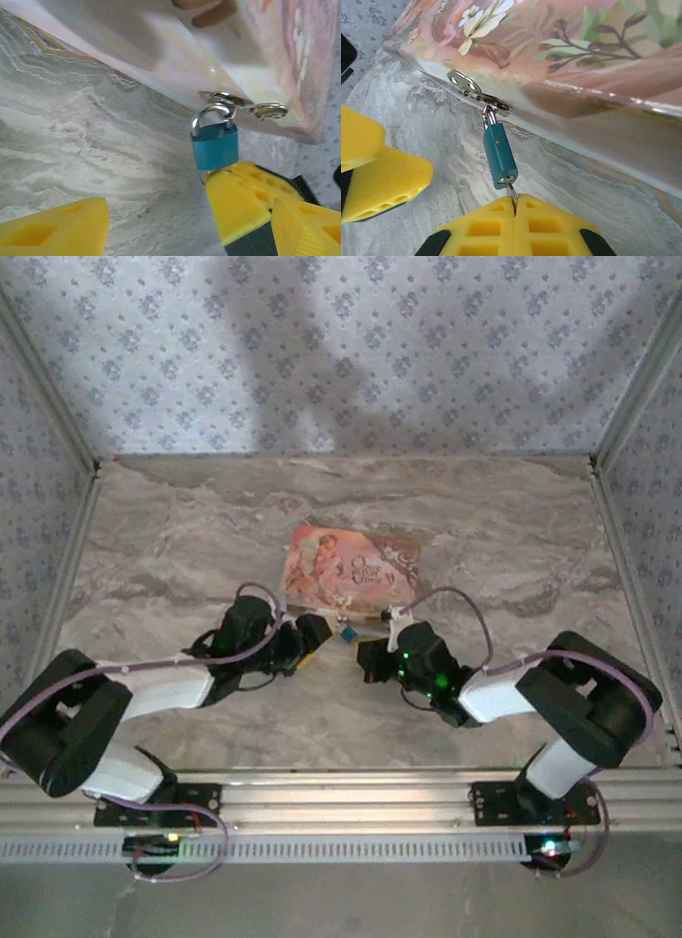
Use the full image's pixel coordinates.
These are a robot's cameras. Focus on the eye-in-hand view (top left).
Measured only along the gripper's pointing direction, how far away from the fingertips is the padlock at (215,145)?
Something like 4.0 centimeters.

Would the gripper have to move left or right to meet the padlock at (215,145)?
Right, judging by the image.

